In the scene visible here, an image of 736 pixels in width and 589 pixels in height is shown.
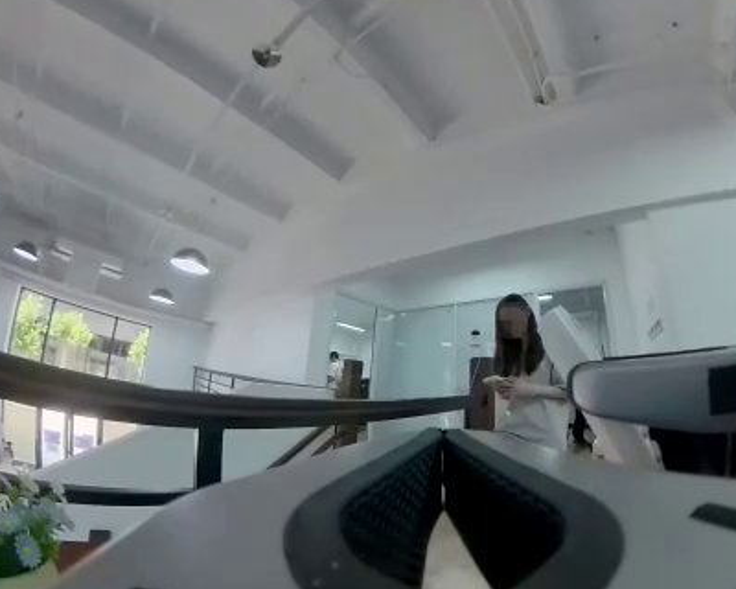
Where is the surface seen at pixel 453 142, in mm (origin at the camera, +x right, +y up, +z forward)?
(775, 1493, 2420)

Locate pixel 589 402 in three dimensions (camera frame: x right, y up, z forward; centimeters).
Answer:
(9.8, -5.0, 9.6)

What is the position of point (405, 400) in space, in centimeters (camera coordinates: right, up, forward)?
(13.9, -42.2, 105.9)

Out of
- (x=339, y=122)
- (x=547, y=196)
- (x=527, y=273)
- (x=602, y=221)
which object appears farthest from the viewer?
(x=527, y=273)

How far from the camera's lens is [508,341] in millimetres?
1229

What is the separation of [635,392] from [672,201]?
6.628 feet

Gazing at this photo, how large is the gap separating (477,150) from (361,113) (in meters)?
1.302

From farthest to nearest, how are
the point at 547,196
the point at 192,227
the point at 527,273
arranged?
1. the point at 192,227
2. the point at 527,273
3. the point at 547,196

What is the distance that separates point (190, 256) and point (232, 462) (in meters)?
2.531

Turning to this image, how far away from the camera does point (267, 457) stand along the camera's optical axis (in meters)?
1.998

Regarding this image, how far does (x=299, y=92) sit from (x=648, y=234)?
3.283 metres

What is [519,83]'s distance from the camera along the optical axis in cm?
186.9

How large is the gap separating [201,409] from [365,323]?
4.065 metres

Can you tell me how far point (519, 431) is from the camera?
106.5 cm

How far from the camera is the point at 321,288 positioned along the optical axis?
11.618ft

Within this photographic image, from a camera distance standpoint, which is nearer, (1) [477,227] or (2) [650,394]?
(2) [650,394]

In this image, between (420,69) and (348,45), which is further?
(420,69)

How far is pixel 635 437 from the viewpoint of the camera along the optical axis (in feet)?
0.258

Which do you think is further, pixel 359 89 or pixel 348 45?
pixel 359 89

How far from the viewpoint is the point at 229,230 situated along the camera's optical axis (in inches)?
197.85

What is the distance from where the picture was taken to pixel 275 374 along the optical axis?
387.2 cm

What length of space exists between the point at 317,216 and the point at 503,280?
8.914 ft

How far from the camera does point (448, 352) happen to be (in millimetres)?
3970
